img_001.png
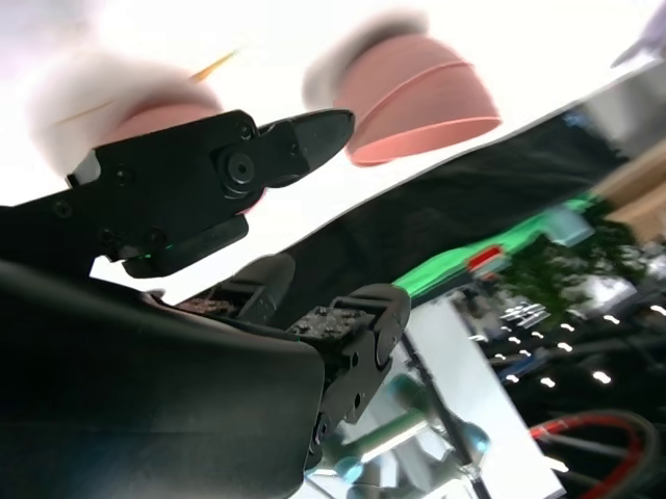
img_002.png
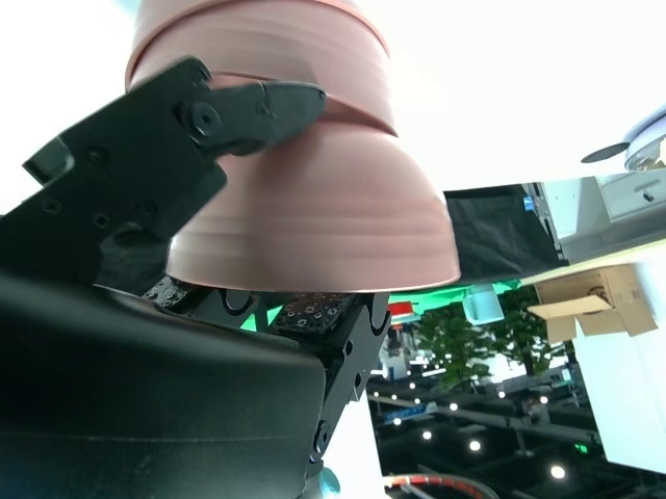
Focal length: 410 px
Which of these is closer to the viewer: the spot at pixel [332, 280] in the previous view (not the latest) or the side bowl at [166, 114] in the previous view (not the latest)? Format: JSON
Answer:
{"answer": "side bowl at [166, 114] in the previous view (not the latest)"}
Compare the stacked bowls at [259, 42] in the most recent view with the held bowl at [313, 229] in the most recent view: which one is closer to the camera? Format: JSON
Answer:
{"answer": "held bowl"}
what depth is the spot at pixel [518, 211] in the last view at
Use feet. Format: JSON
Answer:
{"answer_ft": 3.1}
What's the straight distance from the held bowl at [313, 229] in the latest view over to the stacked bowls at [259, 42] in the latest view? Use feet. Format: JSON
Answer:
{"answer_ft": 0.2}
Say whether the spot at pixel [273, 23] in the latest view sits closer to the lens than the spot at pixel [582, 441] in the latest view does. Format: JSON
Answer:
{"answer": true}
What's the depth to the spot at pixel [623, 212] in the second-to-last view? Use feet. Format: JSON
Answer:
{"answer_ft": 6.3}
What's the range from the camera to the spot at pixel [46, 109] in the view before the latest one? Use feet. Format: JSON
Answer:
{"answer_ft": 0.7}
